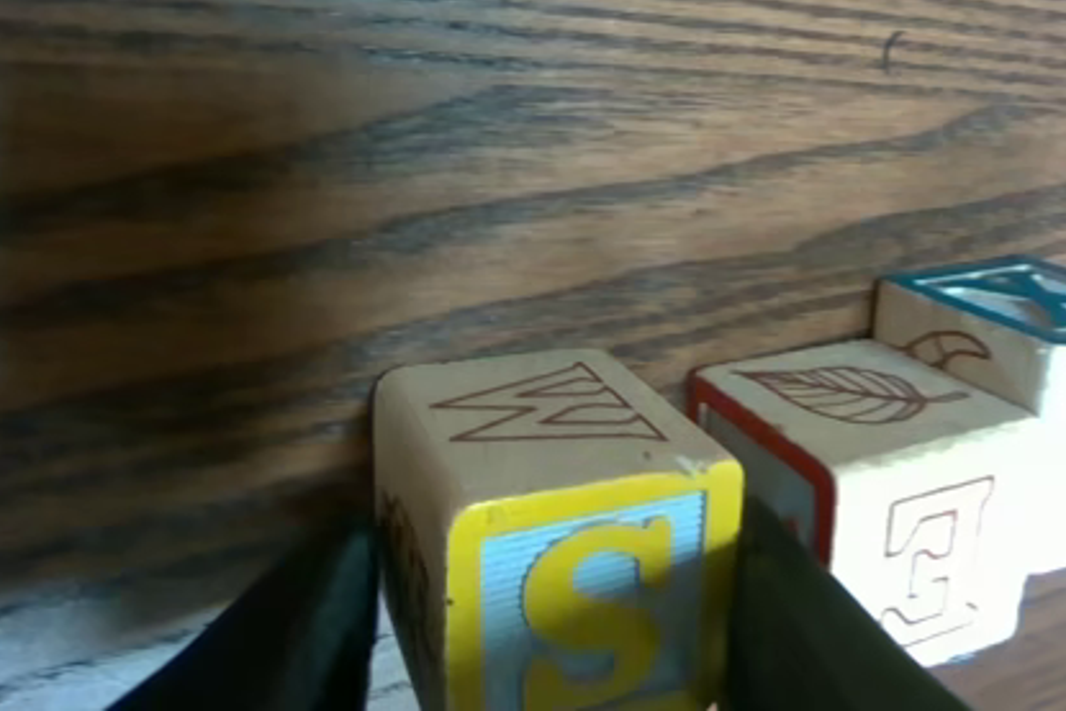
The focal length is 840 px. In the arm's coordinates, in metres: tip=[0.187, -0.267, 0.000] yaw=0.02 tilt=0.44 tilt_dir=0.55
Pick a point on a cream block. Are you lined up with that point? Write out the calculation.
Cream block: pixel (887, 455)
Spot straight below the gripper: (526, 546)
Gap right in the image ≈ 0.034 m
Gap up in the image ≈ 0.013 m
Image right, in the arm's axes = (cos(yaw), sin(yaw)) = (cos(0.02), sin(0.02)) = (1.000, 0.020)
Image up, in the arm's axes = (-sin(yaw), cos(yaw)) = (-0.020, 1.000)
Move = gap right · image right + gap up · image up = 0.034 · (1.000, 0.020) + 0.013 · (-0.020, 1.000) = (0.034, 0.014) m
Target = tip + move = (0.187, -0.267) + (0.034, 0.014) = (0.221, -0.253) m
Length of the move = √(0.034² + 0.014²) = 0.037 m
Lined up (within 0.02 m)? 0.037 ≥ 0.02, so no
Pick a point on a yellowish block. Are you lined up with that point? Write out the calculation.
Yellowish block: pixel (558, 488)
Spot straight below the gripper: (526, 546)
Gap right in the image ≈ -0.005 m, after correcting for the viewing angle (in raw pixels, the point is right of the landing spot)
Gap up in the image ≈ 0.018 m
Image right, in the arm's axes = (cos(yaw), sin(yaw)) = (cos(0.02), sin(0.02)) = (1.000, 0.020)
Image up, in the arm's axes = (-sin(yaw), cos(yaw)) = (-0.020, 1.000)
Move = gap right · image right + gap up · image up = -0.005 · (1.000, 0.020) + 0.018 · (-0.020, 1.000) = (-0.005, 0.018) m
Target = tip + move = (0.187, -0.267) + (-0.005, 0.018) = (0.182, -0.249) m
Length of the move = √((-0.005)² + 0.018²) = 0.019 m
Lined up (within 0.02 m)? 0.019 < 0.02, so yes
